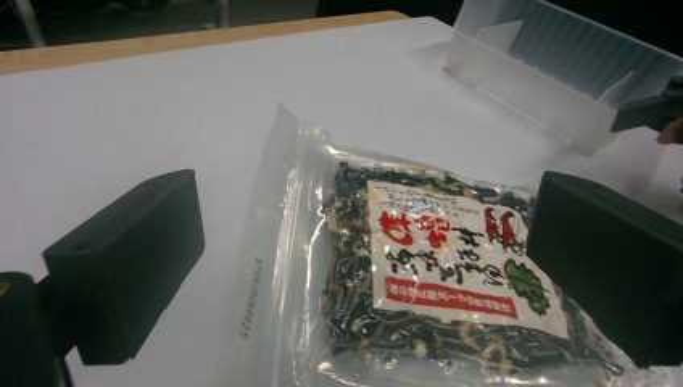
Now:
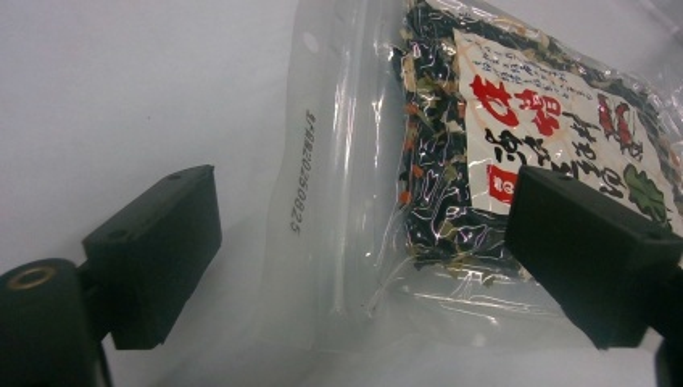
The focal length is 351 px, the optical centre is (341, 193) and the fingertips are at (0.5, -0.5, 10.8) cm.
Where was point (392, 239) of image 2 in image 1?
[319, 336]
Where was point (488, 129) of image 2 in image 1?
[389, 250]
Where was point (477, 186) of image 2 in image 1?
[378, 292]
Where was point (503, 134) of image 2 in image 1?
[400, 252]
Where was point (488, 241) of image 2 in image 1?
[386, 331]
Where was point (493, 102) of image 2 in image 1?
[394, 229]
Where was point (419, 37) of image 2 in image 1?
[341, 192]
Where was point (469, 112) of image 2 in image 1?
[374, 240]
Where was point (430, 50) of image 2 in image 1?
[348, 200]
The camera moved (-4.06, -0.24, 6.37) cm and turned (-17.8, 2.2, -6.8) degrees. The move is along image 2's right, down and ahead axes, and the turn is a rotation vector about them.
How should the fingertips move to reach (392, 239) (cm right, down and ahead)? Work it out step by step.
Same point in image 1: (319, 336)
Lens distortion: small
Without the rotation = (319, 336) rotated by (17.8, -2.2, 6.8) degrees = (298, 216)
Parallax in x = 298 - 392 = -94 px
Pixels from centre = 298 - 341 = -43 px
Depth = (focal length · move right - pixels from centre · move ahead) / parallax = (351 · (-4.06) - (-43) · 6.37) / (-94) = (-1425.06 - (-273.91)) / (-94) = -1151.15 / (-94) = 12.2 cm
Right of the camera = (x - centre x) · depth / focal length = (392 - 341) · 12.2 / 351 = 1.8 cm
Down from the camera = (y - centre y) · depth / focal length = (239 - 193) · 12.2 / 351 = 1.6 cm
Offset = (right, down, depth) - fingertips = (1.8, 1.6, 12.2) - (0.5, -0.5, 10.8) = (1.3, 2.1, 1.4) cm
Would the fingertips close on that exact spot? no
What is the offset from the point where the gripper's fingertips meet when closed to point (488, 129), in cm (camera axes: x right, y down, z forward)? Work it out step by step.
Same point in image 1: (389, 250)
Lens distortion: small
Without the rotation = (389, 250) rotated by (17.8, -2.2, 6.8) degrees = (375, 145)
Parallax in x = 375 - 488 = -113 px
Pixels from centre = 375 - 341 = 34 px
Depth = (focal length · move right - pixels from centre · move ahead) / parallax = (351 · (-4.06) - 34 · 6.37) / (-113) = (-1425.06 - 216.58) / (-113) = -1641.64 / (-113) = 14.5 cm
Right of the camera = (x - centre x) · depth / focal length = (488 - 341) · 14.5 / 351 = 6.1 cm
Down from the camera = (y - centre y) · depth / focal length = (129 - 193) · 14.5 / 351 = -2.6 cm
Offset = (right, down, depth) - fingertips = (6.1, -2.6, 14.5) - (0.5, -0.5, 10.8) = (5.6, -2.1, 3.7) cm
Would the fingertips close on that exact spot? no
